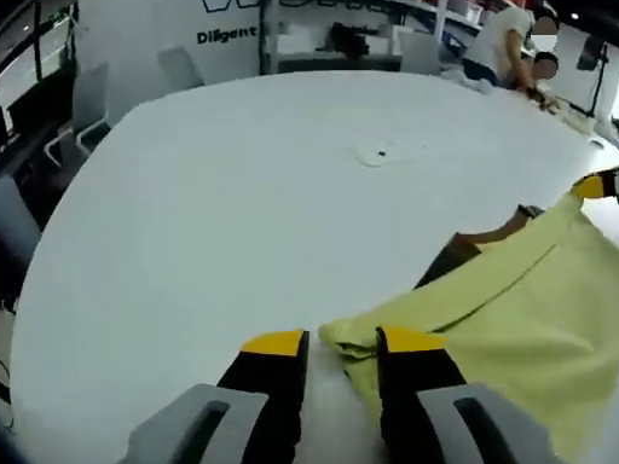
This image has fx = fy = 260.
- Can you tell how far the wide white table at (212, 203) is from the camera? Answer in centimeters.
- Somewhere near 23.7 centimeters.
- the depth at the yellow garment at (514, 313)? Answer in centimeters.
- 13.2 centimeters from the camera.
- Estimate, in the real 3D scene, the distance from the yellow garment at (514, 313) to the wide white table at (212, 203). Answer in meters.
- It's about 0.274 meters.
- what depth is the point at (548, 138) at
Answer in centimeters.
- Approximately 42.1 centimeters.
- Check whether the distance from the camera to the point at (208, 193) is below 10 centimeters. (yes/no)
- No.
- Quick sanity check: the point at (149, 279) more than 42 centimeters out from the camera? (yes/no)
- No.
